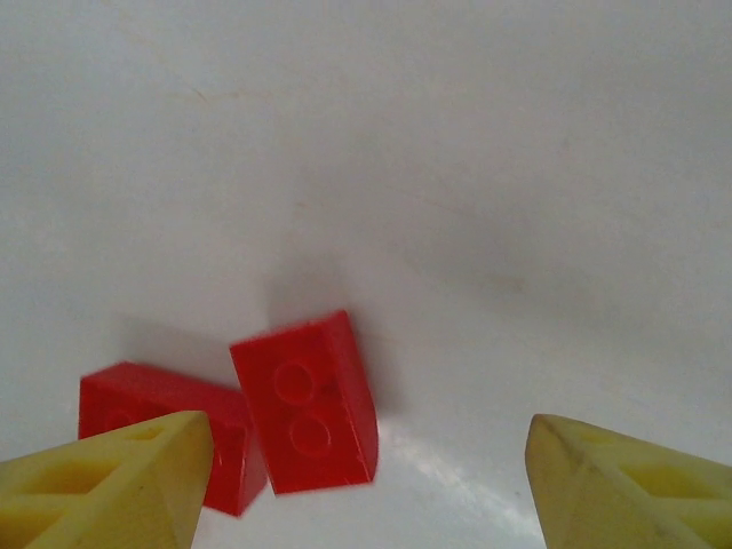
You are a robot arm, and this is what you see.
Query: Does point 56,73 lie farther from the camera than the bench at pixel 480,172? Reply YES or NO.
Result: YES
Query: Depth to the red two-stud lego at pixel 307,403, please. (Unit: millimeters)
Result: 129 millimeters
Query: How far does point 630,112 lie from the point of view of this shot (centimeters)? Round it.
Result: 12 centimeters
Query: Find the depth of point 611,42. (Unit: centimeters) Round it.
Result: 12 centimeters
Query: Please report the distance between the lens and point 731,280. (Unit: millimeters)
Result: 117 millimeters
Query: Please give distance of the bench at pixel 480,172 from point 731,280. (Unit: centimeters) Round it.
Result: 7 centimeters
